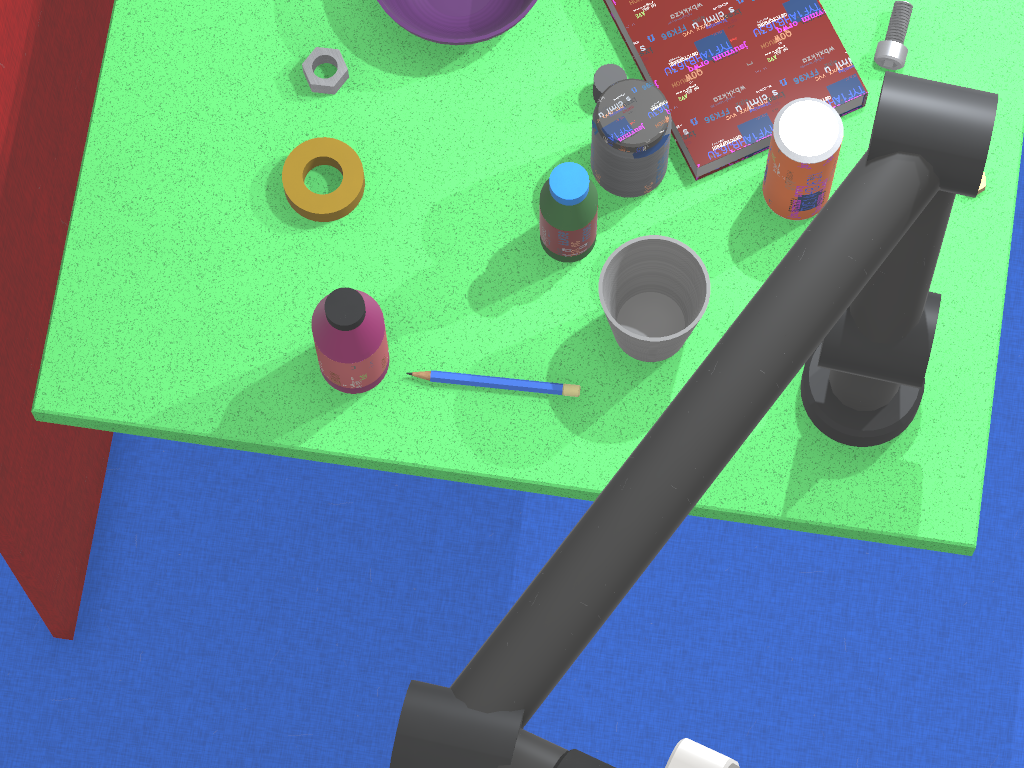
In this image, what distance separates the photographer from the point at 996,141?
2652mm

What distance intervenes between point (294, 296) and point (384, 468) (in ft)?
0.503

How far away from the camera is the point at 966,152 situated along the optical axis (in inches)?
87.26

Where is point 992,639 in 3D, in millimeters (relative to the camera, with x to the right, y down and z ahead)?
(483, 257, 3366)

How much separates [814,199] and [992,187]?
15.4 centimetres

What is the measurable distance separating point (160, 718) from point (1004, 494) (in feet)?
2.900

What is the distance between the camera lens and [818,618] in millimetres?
3374

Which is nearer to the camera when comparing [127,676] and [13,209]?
[13,209]

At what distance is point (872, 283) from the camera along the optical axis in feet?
7.756

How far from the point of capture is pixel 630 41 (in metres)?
2.663

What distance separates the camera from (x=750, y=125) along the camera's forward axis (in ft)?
8.617

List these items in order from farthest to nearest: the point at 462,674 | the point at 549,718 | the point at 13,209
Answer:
the point at 549,718, the point at 13,209, the point at 462,674

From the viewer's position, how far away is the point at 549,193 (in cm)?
253.1

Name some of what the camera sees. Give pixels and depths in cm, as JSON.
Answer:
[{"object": "bolt", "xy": [894, 38], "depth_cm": 265.8}, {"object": "pencil", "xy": [499, 382], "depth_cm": 258.8}]

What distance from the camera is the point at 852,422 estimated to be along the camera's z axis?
254.9 cm

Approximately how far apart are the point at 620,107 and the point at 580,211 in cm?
8.6

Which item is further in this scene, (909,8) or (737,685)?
(737,685)

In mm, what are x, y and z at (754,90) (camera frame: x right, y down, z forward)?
(191, -231, 2635)
